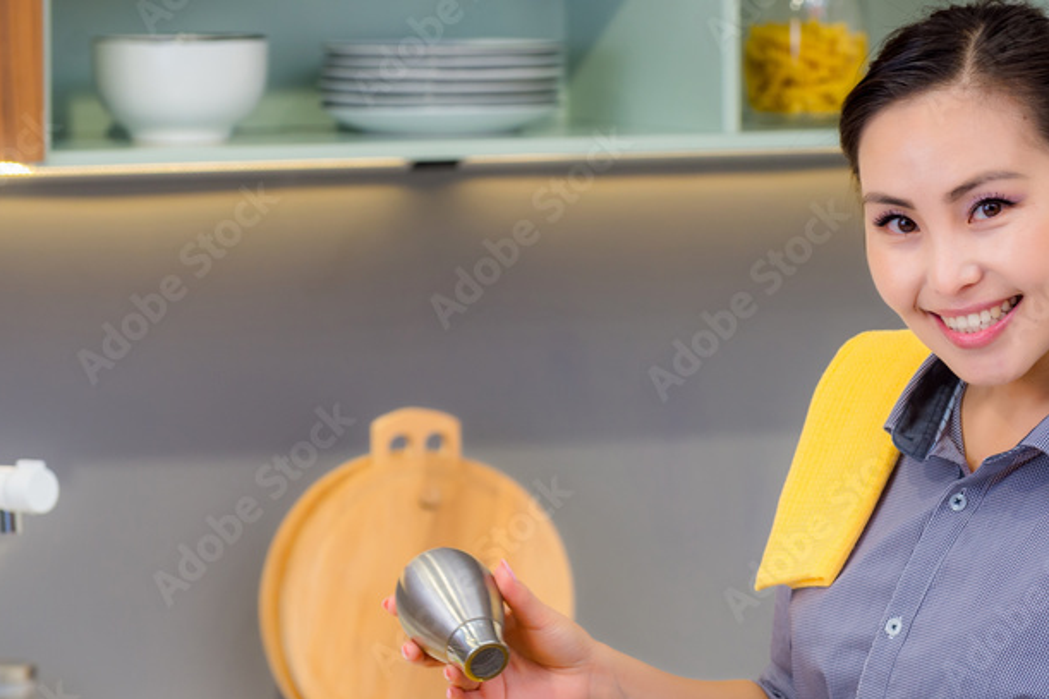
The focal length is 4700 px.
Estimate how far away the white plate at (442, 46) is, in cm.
393.2
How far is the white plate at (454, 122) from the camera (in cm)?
395.0
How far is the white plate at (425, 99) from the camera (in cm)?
394.1
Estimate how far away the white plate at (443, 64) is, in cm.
393.2
